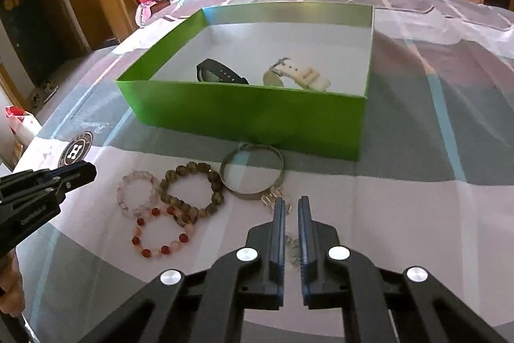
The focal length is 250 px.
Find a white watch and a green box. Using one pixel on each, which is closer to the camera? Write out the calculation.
White watch: at (304, 77), depth ≈ 21.8 cm
Green box: at (306, 121), depth ≈ 19.8 cm
Comparison: 19.8 < 21.8
Closer to the camera: green box
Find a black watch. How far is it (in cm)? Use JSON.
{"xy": [209, 71], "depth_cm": 28.2}
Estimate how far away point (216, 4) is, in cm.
58.1
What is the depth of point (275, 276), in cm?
7.1
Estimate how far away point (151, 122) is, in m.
0.277
